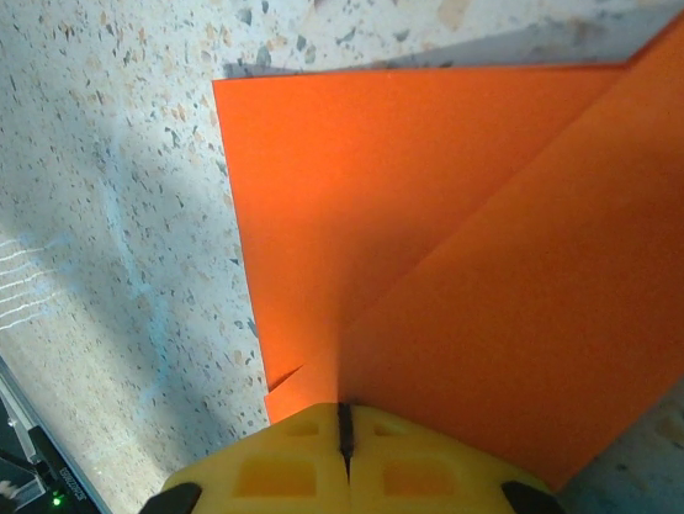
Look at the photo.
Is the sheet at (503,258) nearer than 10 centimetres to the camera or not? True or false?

True

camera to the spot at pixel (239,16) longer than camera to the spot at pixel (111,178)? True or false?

False

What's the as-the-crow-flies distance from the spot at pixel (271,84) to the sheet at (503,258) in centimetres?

4.5 centimetres

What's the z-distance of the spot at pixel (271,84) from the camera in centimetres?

7.6 centimetres

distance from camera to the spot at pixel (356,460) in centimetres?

6.8 centimetres

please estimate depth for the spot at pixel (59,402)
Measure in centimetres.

34.1 centimetres

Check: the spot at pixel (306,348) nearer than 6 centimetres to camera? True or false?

False

